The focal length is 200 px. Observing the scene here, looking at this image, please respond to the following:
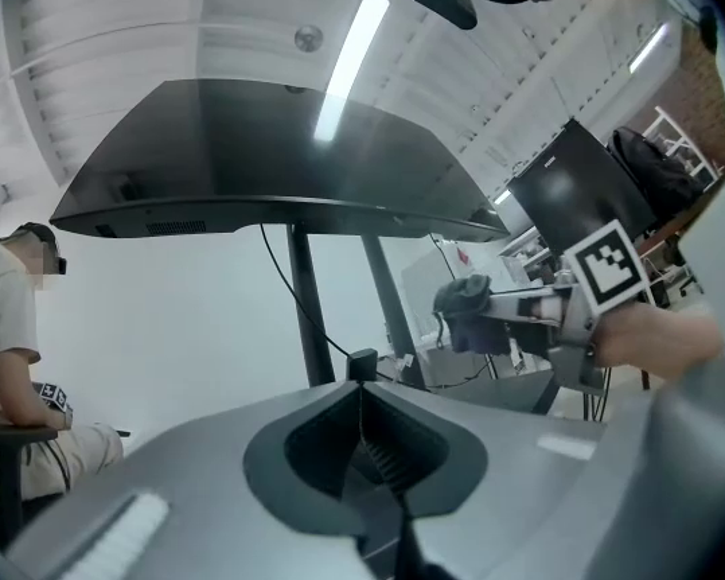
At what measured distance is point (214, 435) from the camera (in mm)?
50

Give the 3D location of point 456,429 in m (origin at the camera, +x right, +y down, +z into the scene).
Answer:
(0.034, 0.049, 0.061)

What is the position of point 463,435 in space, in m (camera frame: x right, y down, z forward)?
(0.035, 0.049, 0.058)

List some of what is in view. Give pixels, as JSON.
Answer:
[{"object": "screen", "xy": [258, 150]}]

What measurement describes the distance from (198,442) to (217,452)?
0.033 feet

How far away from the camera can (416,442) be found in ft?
0.226

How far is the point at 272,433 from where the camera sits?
56 millimetres

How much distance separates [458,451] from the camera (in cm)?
5.1

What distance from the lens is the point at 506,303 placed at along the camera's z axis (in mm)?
205

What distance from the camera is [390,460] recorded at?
80mm

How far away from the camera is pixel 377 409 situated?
0.091 m

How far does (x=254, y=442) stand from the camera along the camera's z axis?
0.166 ft
